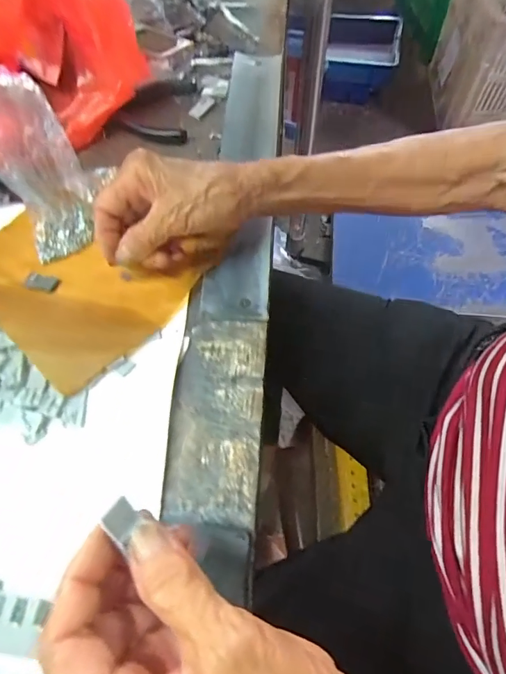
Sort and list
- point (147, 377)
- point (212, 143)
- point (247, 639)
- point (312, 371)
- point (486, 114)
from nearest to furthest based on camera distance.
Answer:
point (247, 639) < point (147, 377) < point (212, 143) < point (312, 371) < point (486, 114)

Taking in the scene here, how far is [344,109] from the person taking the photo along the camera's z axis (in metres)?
1.688

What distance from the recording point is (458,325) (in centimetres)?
42.3

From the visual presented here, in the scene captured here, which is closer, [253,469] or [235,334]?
[253,469]

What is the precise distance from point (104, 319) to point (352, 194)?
20.4cm

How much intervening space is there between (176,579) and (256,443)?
0.409ft

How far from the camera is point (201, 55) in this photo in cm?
48.0

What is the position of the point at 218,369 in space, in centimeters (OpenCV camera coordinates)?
(-2.4, 2.3, 28.9)

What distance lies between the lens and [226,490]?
24.9cm

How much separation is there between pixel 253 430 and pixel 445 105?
1718 mm

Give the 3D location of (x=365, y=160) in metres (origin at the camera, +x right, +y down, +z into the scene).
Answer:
(0.081, -0.126, 0.291)

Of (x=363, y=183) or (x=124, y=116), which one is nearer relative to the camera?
(x=363, y=183)

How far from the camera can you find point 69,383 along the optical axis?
10.62 inches

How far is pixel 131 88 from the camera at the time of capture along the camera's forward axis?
416 millimetres

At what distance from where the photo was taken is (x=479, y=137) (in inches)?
11.29

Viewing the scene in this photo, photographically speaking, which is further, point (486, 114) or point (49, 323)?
point (486, 114)

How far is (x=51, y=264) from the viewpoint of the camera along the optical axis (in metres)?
0.338

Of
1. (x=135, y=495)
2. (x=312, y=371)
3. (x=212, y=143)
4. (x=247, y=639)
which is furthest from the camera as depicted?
(x=312, y=371)

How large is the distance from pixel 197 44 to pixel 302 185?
1.094ft

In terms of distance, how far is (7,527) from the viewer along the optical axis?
244mm

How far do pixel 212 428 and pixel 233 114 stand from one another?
1.092ft

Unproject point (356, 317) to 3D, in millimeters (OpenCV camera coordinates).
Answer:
(116, -21, 458)

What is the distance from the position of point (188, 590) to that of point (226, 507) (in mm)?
108
